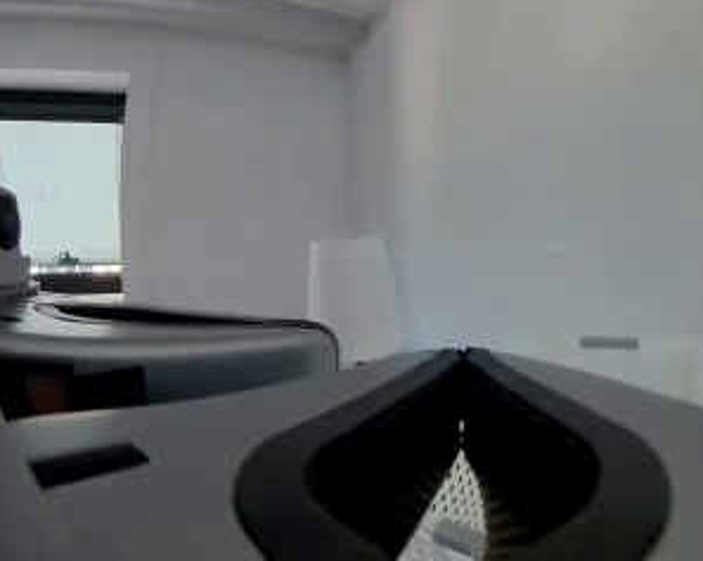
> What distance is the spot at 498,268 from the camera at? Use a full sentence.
The spot at 498,268 sits 86.2 cm from the camera.
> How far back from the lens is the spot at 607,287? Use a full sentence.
In camera coordinates, the spot at 607,287 has a depth of 57.5 cm.
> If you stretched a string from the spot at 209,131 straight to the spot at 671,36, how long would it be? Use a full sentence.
Measured in 3D, the distance from the spot at 209,131 to the spot at 671,36 is 172.2 cm.
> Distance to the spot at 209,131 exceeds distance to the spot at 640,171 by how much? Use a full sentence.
The spot at 209,131 is farther from the camera than the spot at 640,171 by 110.6 cm.
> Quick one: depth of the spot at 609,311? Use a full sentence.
From where the picture was taken, the spot at 609,311 is about 57.9 cm away.
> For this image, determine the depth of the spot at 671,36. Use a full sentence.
Measured from the camera, the spot at 671,36 is 33.0 cm away.
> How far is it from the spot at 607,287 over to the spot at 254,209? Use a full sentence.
The real-world distance between the spot at 607,287 and the spot at 254,209 is approximately 148.5 cm.
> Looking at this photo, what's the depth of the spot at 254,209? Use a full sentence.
The spot at 254,209 appears at a camera distance of 168.3 cm.
